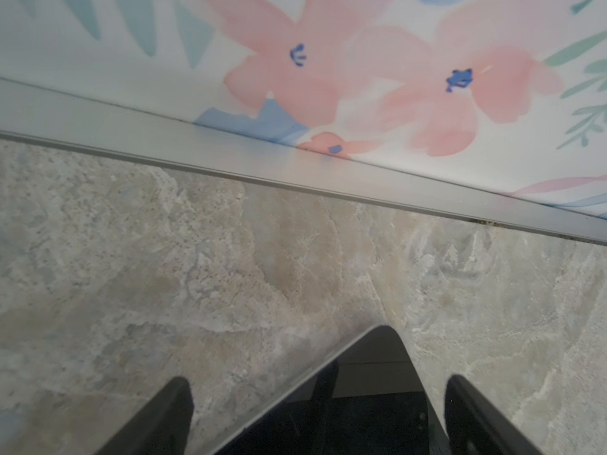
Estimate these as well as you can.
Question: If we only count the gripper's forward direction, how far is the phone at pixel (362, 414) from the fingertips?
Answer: 0.017 m

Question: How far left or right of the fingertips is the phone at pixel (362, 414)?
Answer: 0.019 m to the right

